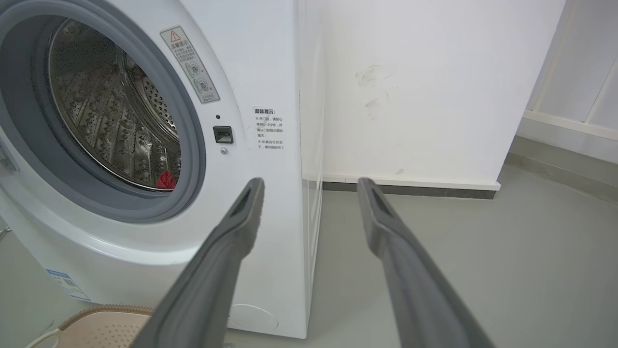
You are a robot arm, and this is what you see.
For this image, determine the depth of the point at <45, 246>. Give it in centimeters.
46.1 centimeters.
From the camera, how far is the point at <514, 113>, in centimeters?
76.8 centimeters.
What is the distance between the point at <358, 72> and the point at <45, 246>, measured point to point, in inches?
36.1 inches.
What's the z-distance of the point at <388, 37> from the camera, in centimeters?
72.1 centimeters.
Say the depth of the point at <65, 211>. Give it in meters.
0.422 meters.
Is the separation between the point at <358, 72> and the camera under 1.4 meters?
Yes.
